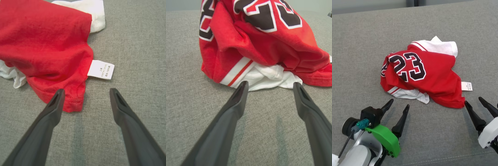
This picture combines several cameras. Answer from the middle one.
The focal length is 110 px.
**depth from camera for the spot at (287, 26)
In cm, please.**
10.4

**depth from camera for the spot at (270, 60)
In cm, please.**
12.9

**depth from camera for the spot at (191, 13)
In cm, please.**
27.1

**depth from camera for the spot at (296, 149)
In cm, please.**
12.6

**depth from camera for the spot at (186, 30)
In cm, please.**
22.1

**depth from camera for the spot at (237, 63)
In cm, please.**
13.0

